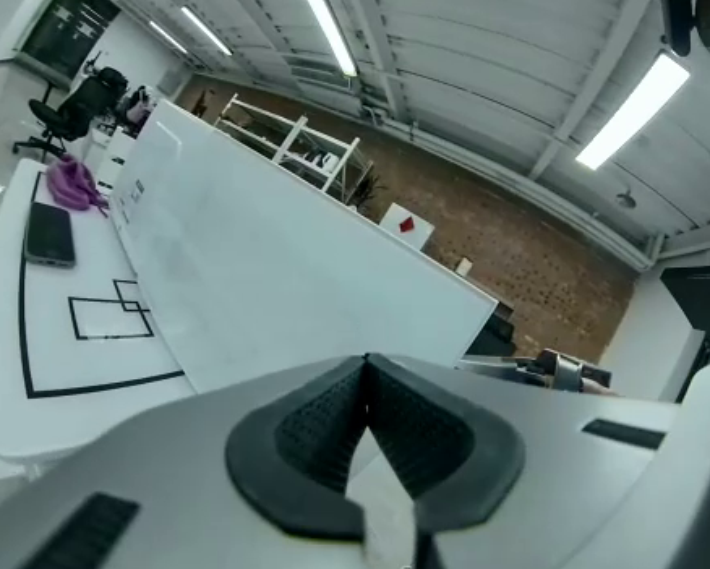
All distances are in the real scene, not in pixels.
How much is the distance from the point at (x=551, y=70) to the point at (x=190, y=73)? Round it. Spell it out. six hundred ten centimetres
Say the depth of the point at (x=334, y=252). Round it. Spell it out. eighteen centimetres
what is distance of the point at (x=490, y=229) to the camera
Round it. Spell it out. two hundred seventy-one centimetres
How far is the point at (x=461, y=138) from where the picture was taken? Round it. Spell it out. two hundred seventy-seven centimetres
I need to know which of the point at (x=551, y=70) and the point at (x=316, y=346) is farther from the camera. the point at (x=551, y=70)
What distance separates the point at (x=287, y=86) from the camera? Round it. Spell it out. three hundred thirty-three centimetres
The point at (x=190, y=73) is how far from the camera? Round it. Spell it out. three hundred thirty-four centimetres
